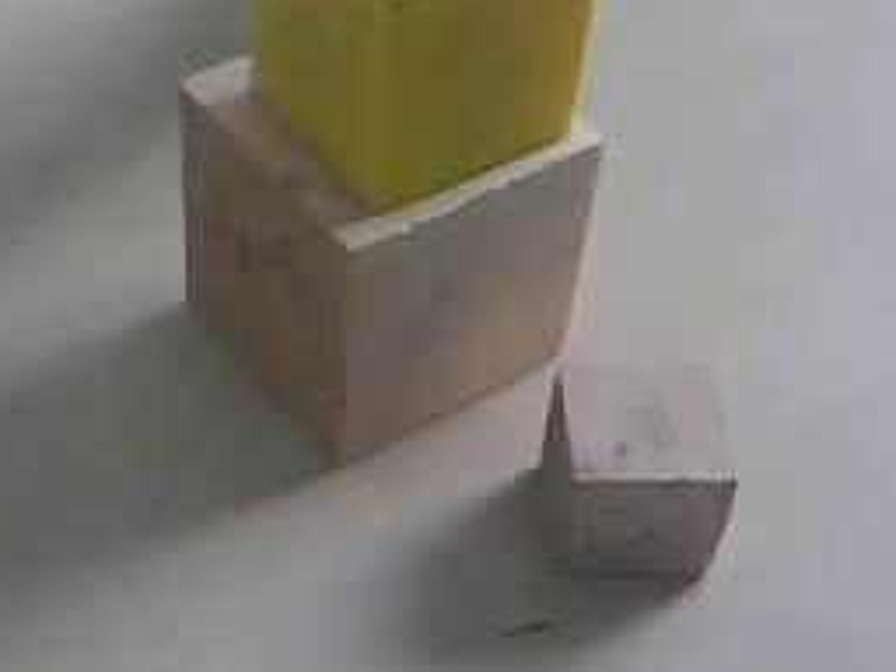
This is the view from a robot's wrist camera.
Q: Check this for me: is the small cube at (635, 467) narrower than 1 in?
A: no
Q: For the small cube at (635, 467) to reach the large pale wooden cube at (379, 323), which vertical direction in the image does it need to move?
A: up
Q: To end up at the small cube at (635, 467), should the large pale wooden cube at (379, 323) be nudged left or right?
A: right
